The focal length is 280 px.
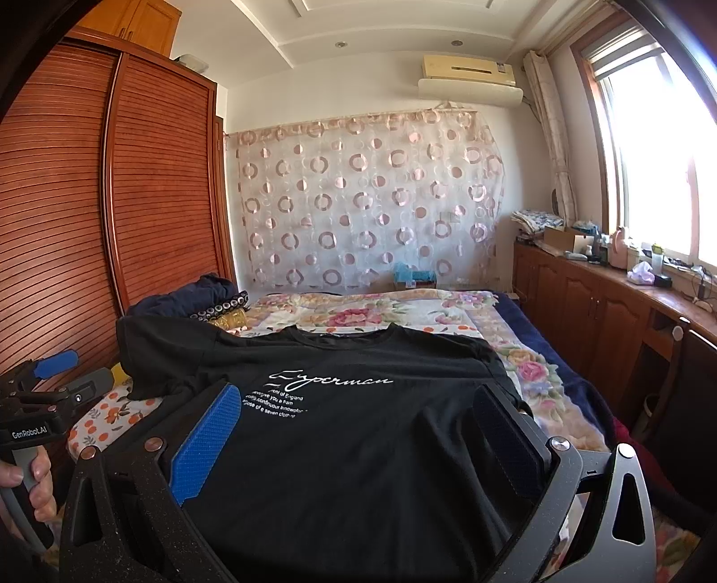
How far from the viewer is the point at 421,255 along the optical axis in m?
2.204

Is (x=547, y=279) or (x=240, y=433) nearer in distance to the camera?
(x=240, y=433)

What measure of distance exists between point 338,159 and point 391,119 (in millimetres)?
537

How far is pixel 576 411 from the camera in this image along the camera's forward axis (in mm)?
590

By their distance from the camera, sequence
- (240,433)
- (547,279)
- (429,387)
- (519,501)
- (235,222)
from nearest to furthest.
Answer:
(519,501)
(240,433)
(429,387)
(547,279)
(235,222)

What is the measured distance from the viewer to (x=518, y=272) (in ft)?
6.583

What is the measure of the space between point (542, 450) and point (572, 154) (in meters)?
2.343

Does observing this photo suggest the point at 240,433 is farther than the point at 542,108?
No

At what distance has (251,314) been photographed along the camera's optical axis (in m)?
1.426

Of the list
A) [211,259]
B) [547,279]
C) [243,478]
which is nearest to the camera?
[243,478]

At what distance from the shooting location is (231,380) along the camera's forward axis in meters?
0.435

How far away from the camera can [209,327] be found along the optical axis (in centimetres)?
50.2

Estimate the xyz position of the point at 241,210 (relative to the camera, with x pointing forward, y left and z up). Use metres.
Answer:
(2.193, 1.029, 0.810)

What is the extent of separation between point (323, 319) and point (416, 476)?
113.6cm

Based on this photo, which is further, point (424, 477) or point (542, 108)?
point (542, 108)

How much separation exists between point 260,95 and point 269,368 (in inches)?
96.39

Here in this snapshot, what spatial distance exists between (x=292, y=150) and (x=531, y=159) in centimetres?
197.3

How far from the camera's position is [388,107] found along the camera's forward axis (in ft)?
5.929

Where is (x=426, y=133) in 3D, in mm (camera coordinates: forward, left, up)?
(1853, -507, 1321)

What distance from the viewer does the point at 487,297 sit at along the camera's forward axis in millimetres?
1508

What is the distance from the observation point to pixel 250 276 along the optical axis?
2420mm

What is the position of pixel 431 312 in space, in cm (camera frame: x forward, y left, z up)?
(137.2, -34.9, -4.0)

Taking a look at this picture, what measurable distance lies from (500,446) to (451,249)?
7.275 ft
